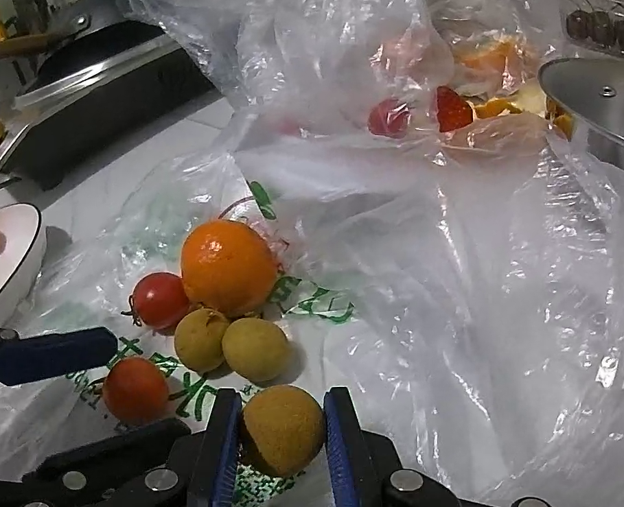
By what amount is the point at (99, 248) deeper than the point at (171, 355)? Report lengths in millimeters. about 60 mm
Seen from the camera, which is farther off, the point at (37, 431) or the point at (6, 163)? the point at (6, 163)
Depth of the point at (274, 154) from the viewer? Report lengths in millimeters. about 199 mm
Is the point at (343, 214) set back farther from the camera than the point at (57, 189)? no
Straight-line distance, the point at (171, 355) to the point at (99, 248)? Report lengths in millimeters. about 106 mm
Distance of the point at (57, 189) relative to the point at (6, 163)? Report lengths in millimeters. about 75 mm
